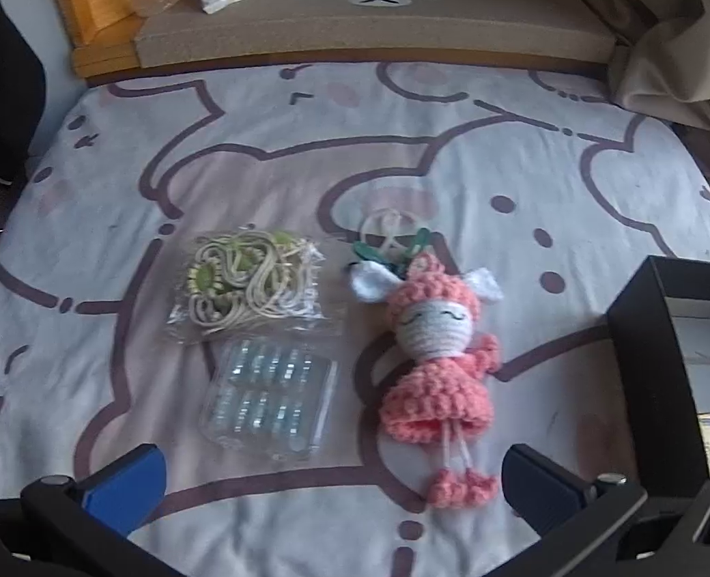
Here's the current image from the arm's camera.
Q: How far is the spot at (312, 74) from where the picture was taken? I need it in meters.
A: 0.467
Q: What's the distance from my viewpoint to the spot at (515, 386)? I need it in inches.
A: 12.1
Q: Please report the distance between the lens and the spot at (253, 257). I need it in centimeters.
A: 32.5
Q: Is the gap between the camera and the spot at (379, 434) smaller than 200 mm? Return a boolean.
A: false
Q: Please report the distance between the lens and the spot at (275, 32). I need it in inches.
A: 18.3
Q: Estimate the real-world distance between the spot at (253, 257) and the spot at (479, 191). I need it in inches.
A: 7.2
